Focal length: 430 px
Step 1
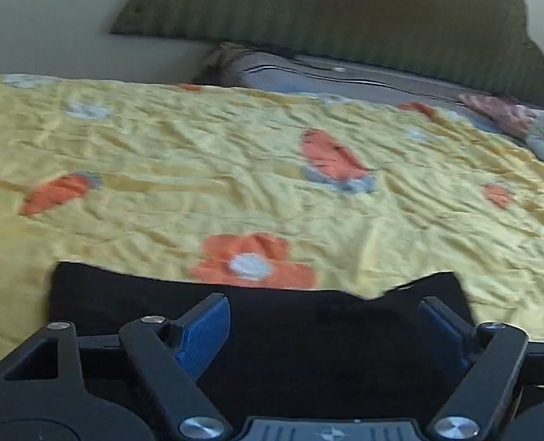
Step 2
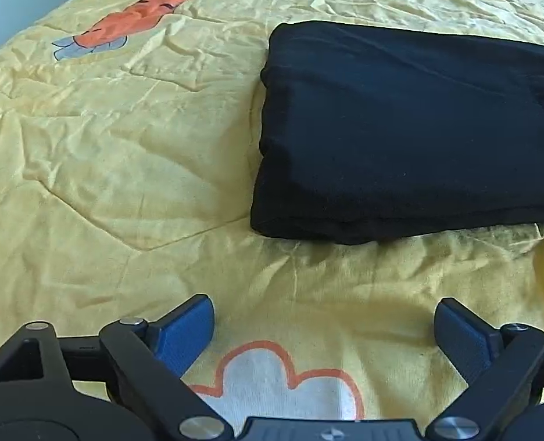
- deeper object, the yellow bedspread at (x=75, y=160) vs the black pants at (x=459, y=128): the yellow bedspread
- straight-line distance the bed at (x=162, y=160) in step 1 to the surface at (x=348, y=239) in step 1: 8.7 inches
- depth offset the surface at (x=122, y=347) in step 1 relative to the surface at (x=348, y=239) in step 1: -12.7 inches
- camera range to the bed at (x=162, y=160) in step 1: 18.6 inches
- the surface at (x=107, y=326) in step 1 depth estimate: 9.1 inches
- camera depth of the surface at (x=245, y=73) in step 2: 12.1 inches
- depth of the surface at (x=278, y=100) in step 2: 8.3 inches
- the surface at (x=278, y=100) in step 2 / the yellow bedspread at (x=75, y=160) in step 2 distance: 5.0 inches
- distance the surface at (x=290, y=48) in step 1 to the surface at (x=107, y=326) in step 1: 56.4 inches
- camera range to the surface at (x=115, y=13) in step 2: 17.5 inches
